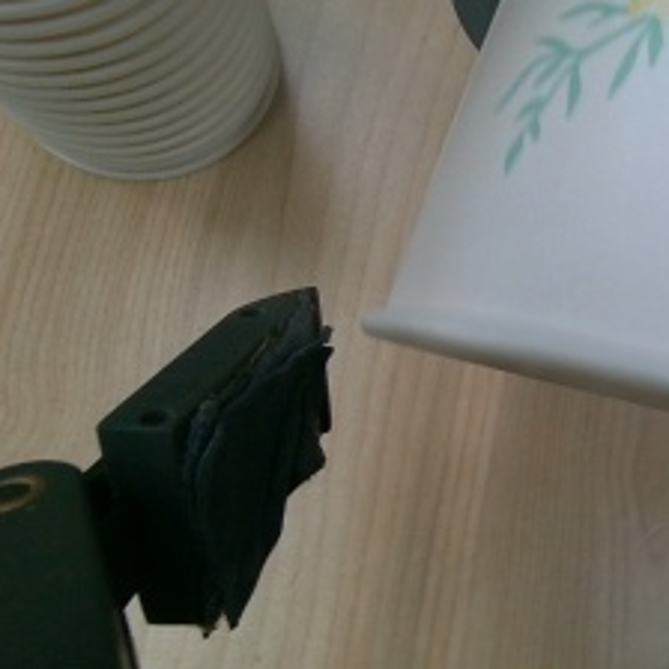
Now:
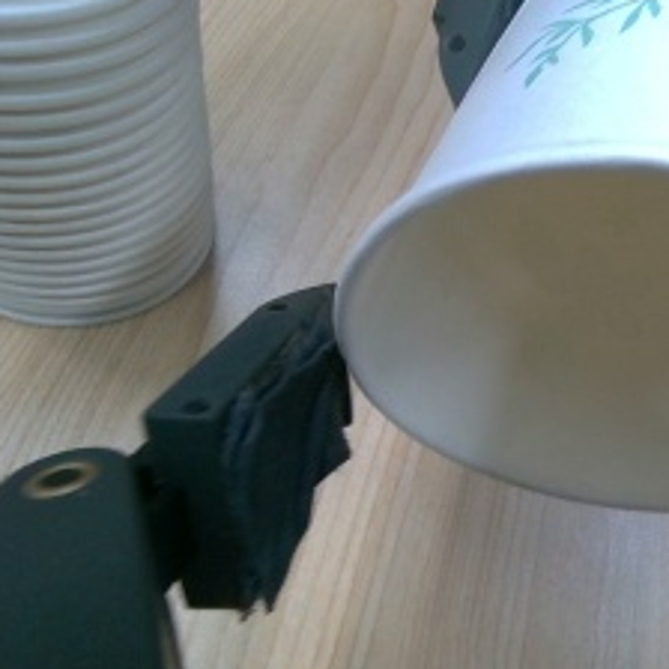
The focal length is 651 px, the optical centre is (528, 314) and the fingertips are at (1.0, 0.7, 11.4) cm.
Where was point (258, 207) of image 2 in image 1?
[320, 18]
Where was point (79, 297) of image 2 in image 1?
[160, 151]
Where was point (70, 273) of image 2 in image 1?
[144, 130]
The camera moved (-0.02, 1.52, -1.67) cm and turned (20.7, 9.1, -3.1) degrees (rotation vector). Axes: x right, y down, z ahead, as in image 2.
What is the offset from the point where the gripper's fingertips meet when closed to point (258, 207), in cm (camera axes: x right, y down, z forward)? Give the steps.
Match in image 1: (320, 18)
Lens distortion: small
Corrected for the turn = (320, 18) rotated by (-20.7, -9.1, 3.1) degrees = (235, 249)
Disparity in y = 249 − 207 = 42 px
Pixels from centre = 249 − 314 = -65 px
Depth = (focal length × move down − pixels from centre × move ahead) ÷ disparity = (651 × 1.52 − (-65) × (-1.67)) ÷ 42 = (989.52 − 108.55) ÷ 42 = 880.97 ÷ 42 = 21.0 cm
Right of the camera = (x − centre x) × depth ÷ focal length = (258 − 528) × 21.0 ÷ 651 = -8.7 cm
Down from the camera = (y − centre y) × depth ÷ focal length = (207 − 314) × 21.0 ÷ 651 = -3.5 cm
Offset = (right, down, depth) − fingertips = (-8.7, -3.5, 21.0) − (1.0, 0.7, 11.4) = (-9.7, -4.2, 9.6) cm
Between the fingers? no
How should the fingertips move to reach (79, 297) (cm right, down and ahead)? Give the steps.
Match in image 1: (160, 151)
Lens distortion: small
Corrected for the turn = (160, 151) rotated by (-20.7, -9.1, 3.1) degrees = (27, 361)
Disparity in y = 361 − 297 = 64 px
Pixels from centre = 361 − 314 = 47 px
Depth = (focal length × move down − pixels from centre × move ahead) ÷ disparity = (651 × 1.52 − 47 × (-1.67)) ÷ 64 = (989.52 − (-78.49)) ÷ 64 = 1068.01 ÷ 64 = 16.7 cm
Right of the camera ≈ -11.7 cm
Down from the camera ≈ -0.4 cm
Offset = (right, down, depth) − fingertips = (-11.7, -0.4, 16.7) − (1.0, 0.7, 11.4) = (-12.7, -1.1, 5.3) cm
Between the fingers? no
